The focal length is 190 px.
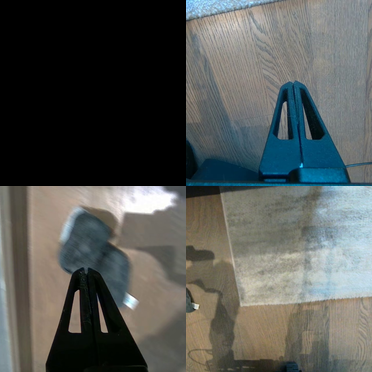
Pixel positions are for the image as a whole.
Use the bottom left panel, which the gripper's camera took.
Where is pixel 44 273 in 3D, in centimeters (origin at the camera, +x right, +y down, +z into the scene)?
(-10.4, -1.2, 39.6)

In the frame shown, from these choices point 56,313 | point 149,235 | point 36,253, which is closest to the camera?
point 149,235

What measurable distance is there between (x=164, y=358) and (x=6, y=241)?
0.376 meters

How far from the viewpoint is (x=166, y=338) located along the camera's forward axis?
1.221ft

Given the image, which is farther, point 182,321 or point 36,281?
point 36,281

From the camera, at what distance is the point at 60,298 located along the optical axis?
1.348ft

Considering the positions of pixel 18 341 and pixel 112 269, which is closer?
pixel 112 269

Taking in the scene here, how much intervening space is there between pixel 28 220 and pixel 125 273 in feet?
0.680

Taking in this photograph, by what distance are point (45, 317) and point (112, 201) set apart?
0.970 feet

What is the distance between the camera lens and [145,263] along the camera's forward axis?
327 millimetres

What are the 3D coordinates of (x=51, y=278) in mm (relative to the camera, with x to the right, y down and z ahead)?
(-88, -1, 395)

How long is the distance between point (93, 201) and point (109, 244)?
75 mm

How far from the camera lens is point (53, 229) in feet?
1.150

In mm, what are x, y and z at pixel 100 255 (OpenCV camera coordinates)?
(9, -33, 277)

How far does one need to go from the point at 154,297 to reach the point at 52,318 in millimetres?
232

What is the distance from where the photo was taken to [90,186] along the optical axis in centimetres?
30.4

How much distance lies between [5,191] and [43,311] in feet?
0.869

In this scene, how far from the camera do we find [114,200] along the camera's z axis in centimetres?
30.2

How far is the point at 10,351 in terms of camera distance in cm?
43.9

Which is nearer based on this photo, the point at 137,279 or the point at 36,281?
the point at 137,279

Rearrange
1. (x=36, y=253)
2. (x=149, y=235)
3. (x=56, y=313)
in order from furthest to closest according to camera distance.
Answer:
(x=56, y=313)
(x=36, y=253)
(x=149, y=235)

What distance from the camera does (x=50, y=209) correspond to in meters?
0.337

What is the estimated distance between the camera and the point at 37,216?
1.142 feet
